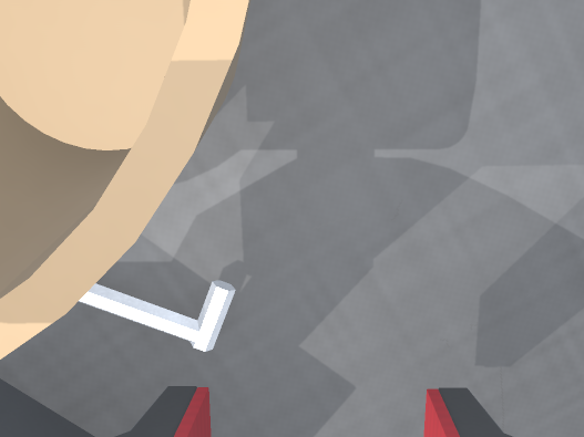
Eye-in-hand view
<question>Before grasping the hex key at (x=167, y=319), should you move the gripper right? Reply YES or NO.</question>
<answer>NO</answer>
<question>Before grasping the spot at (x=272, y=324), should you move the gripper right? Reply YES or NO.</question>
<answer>NO</answer>
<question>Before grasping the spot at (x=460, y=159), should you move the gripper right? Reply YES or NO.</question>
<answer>YES</answer>
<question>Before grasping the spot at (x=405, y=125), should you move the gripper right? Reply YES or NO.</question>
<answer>YES</answer>
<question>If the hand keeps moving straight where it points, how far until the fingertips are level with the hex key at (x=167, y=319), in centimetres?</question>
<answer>About 0.9 centimetres.</answer>
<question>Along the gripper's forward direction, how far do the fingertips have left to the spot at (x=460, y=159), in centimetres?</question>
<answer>Approx. 1.4 centimetres.</answer>
